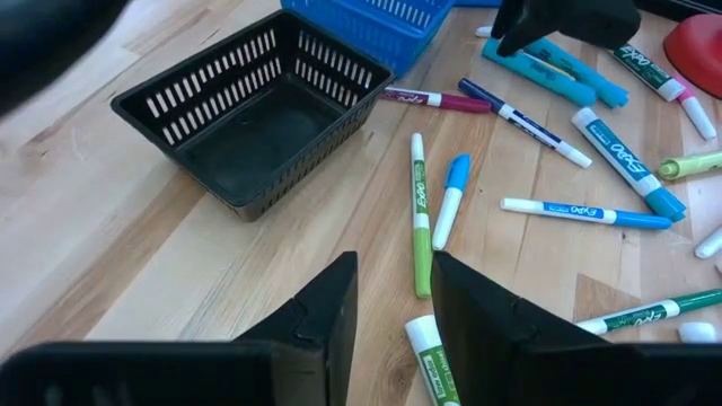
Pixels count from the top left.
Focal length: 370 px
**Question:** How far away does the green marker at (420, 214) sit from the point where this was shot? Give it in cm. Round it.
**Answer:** 26 cm

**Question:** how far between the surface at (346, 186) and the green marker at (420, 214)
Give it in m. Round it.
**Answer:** 0.06 m

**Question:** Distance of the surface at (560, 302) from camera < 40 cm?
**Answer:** yes

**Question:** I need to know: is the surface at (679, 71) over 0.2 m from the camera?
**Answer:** yes

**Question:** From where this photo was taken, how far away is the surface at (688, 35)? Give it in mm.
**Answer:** 423 mm

